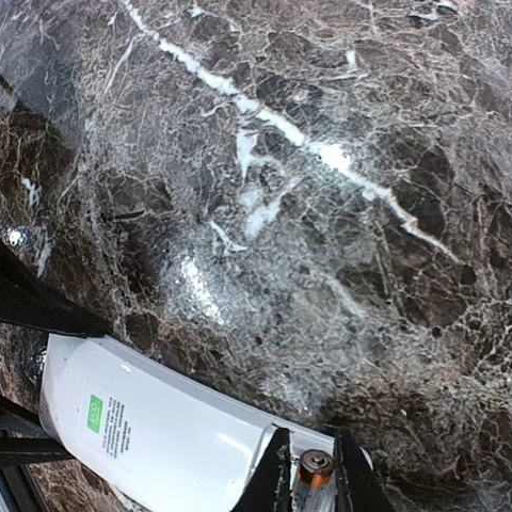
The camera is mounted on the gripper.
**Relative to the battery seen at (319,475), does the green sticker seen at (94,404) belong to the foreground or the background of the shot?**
the background

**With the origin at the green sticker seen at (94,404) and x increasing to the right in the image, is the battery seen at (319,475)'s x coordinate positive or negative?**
positive

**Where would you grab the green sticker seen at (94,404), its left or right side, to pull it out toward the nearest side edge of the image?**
left

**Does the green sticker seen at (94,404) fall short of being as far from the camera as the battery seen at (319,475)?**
no

